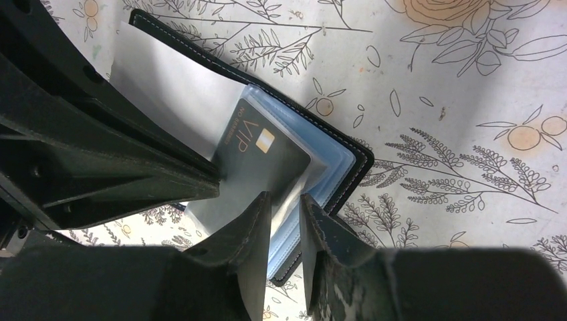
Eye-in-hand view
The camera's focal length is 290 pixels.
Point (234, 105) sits 16.4 cm from the camera.
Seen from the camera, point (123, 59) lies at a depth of 19.0 cm.
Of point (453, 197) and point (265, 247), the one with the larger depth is point (453, 197).
